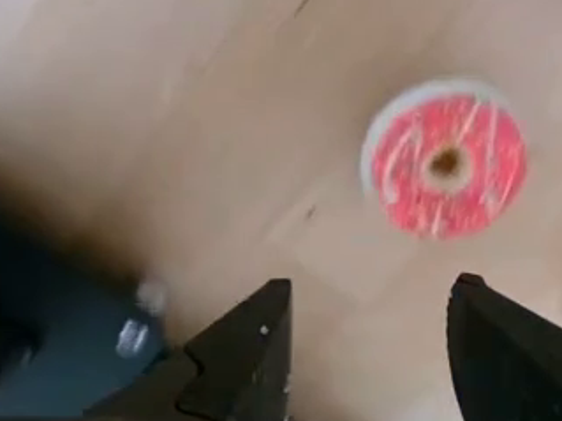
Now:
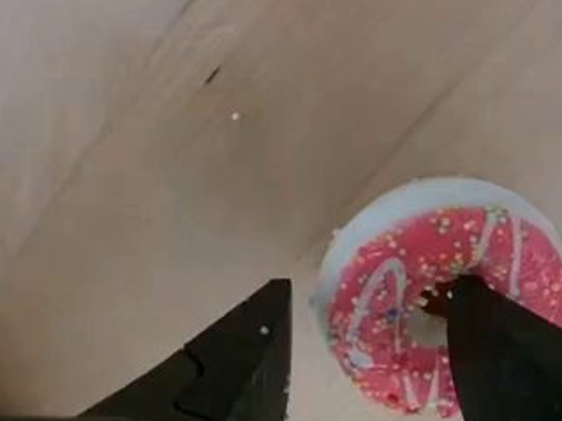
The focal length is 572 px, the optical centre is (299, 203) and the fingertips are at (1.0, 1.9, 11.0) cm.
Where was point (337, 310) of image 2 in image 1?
[377, 160]
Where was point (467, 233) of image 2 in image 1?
[461, 112]
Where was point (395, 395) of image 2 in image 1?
[412, 222]
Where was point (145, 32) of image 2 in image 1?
out of view
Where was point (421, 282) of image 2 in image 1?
[431, 144]
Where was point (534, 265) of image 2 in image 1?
[503, 138]
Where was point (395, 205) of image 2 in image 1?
[417, 94]
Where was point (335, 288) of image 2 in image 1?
[376, 145]
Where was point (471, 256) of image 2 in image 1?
[462, 128]
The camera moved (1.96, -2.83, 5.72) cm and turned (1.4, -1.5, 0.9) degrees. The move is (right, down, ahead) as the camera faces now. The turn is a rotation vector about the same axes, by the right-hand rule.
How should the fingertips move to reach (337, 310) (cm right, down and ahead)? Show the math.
Match in image 1: (377, 160)
Lens distortion: small
Corrected for the turn = (377, 160) rotated by (-1.4, 1.5, -0.9) degrees = (392, 173)
Disparity in y = 173 - 310 = -137 px
Pixels from centre = 173 - 203 = -30 px
Depth = (focal length × move down - pixels from centre × move ahead) / disparity = (572 × (-2.83) - (-30) × 5.72) / (-137) = (-1618.76 - (-171.6)) / (-137) = -1447.16 / (-137) = 10.6 cm
Right of the camera = (x - centre x) × depth / focal length = (337 - 299) × 10.6 / 572 = 0.7 cm
Down from the camera = (y - centre y) × depth / focal length = (310 - 203) × 10.6 / 572 = 2.0 cm
Offset = (right, down, depth) - fingertips = (0.7, 2.0, 10.6) - (1.0, 1.9, 11.0) = (-0.3, 0.1, -0.4) cm
Would closing now pinch that exact spot? yes
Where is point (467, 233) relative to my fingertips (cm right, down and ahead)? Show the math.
Match in image 1: (461, 112)
Lens distortion: small
Corrected for the turn = (461, 112) rotated by (-1.4, 1.5, -0.9) degrees = (475, 123)
Disparity in y = 123 - 233 = -110 px
Pixels from centre = 123 - 203 = -80 px
Depth = (focal length × move down - pixels from centre × move ahead) / disparity = (572 × (-2.83) - (-80) × 5.72) / (-110) = (-1618.76 - (-457.6)) / (-110) = -1161.16 / (-110) = 10.6 cm
Right of the camera = (x - centre x) × depth / focal length = (467 - 299) × 10.6 / 572 = 3.1 cm
Down from the camera = (y - centre y) × depth / focal length = (233 - 203) × 10.6 / 572 = 0.6 cm
Offset = (right, down, depth) - fingertips = (3.1, 0.6, 10.6) - (1.0, 1.9, 11.0) = (2.1, -1.3, -0.4) cm
Would closing now pinch that exact spot? maybe
